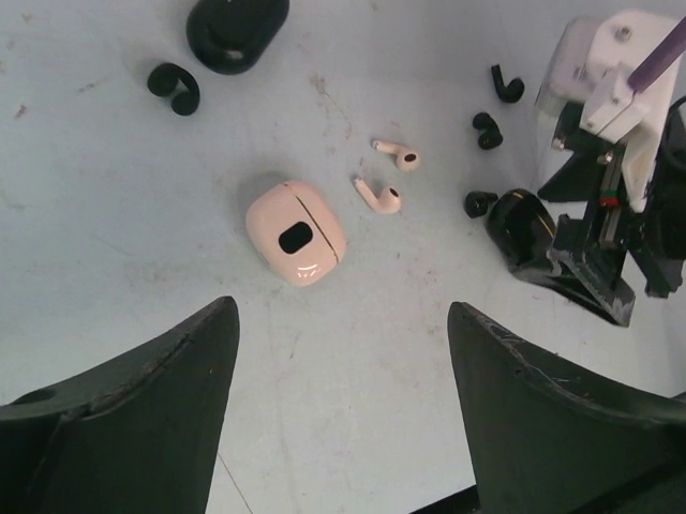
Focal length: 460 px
Q1. depth of the closed cream charging case at (296, 231)
In cm, please. Number only.
A1. 23.7

Q2. What's the depth of point (2, 356) in this frame in cm? Number only.
A2. 20.0

Q3. Estimate depth: the curved black earbud at (165, 77). In cm, please. Number only.
A3. 22.6

